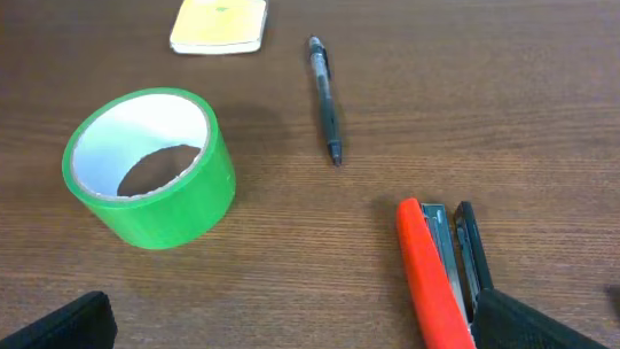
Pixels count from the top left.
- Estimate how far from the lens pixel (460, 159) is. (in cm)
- It's 25.2 cm away.
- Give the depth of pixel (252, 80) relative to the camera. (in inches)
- 12.2 in from the camera.
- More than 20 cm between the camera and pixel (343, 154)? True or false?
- true
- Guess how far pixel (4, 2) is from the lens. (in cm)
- 41.0 cm.
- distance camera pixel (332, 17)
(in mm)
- Around 355 mm.
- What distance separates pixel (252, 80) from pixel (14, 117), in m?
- It comes to 0.200 m.
